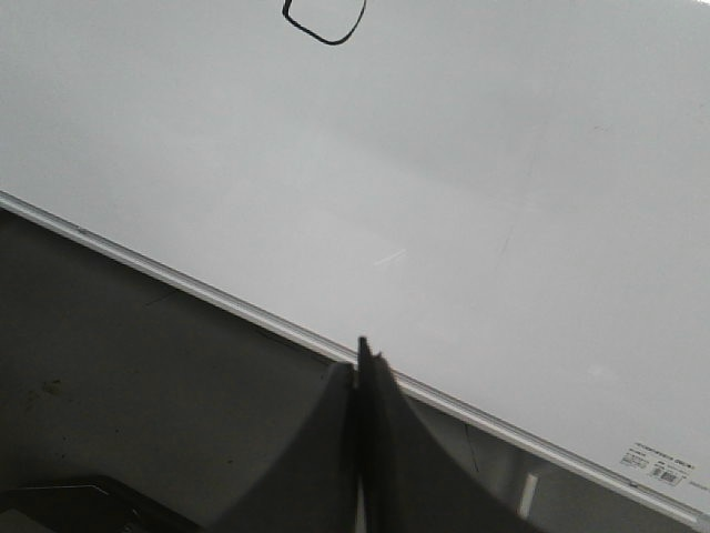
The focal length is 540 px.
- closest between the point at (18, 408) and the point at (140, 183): point at (140, 183)
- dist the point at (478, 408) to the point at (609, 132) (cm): 24.5
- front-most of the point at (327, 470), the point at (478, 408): point at (327, 470)
